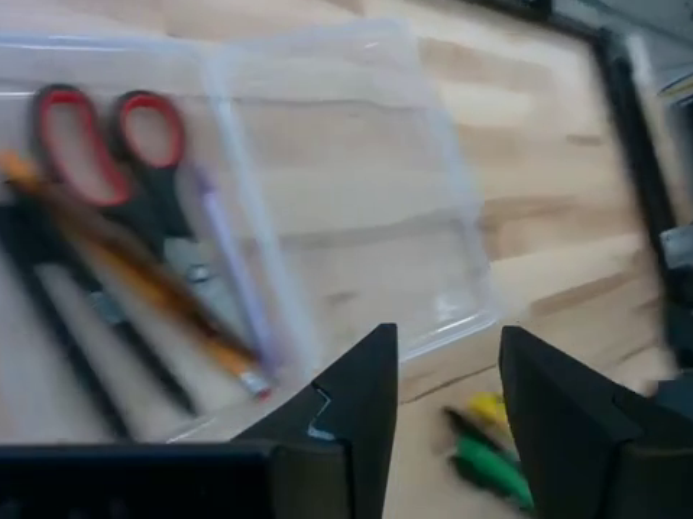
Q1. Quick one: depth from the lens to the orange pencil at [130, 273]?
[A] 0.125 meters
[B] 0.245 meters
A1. B

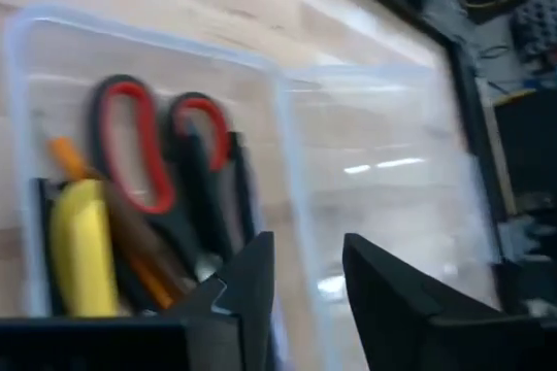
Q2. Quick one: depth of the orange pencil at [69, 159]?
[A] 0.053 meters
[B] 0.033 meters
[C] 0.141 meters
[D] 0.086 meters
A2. C

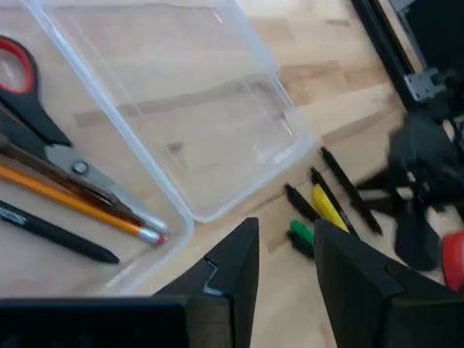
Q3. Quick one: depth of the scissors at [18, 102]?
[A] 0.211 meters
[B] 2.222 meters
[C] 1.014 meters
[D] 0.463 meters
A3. A

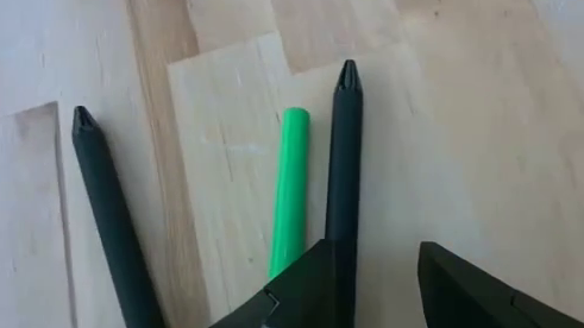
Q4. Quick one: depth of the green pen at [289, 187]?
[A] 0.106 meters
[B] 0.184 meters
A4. A

